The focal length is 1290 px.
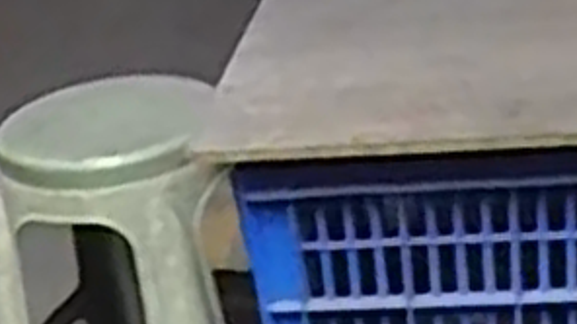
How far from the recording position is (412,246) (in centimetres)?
139.9

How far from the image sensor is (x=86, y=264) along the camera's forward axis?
1832mm

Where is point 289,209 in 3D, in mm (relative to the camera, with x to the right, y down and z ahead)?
(1, 52, 1398)

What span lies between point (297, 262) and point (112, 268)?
492mm

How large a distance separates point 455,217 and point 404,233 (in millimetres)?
58

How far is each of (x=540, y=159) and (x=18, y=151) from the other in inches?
25.18

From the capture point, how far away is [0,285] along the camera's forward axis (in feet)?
5.211

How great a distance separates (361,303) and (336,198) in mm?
133

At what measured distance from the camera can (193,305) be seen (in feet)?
5.112

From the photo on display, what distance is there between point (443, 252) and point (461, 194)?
75 mm

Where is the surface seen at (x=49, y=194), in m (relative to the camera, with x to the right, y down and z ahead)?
(-0.274, 0.037, 1.500)

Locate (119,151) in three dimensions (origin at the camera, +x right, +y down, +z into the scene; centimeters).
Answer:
(-20.4, -1.3, 158.7)

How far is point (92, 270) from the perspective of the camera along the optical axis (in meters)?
1.842

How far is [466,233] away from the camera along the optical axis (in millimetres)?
1383

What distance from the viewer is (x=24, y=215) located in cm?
155.0

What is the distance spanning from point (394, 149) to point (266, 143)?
0.447 feet

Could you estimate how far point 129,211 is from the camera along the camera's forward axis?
1.523 metres

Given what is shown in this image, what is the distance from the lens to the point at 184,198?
60.66 inches
